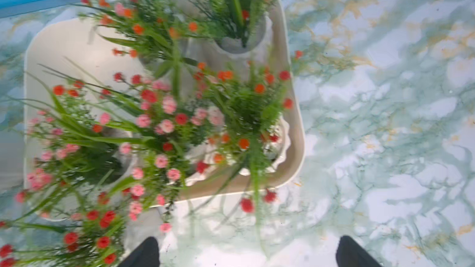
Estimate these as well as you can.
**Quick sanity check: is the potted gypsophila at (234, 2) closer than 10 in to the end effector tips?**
Yes.

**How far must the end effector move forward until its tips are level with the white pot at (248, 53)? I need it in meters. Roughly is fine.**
0.21

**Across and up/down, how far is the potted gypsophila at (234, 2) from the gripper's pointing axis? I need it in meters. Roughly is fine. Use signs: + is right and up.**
[-0.01, 0.11]

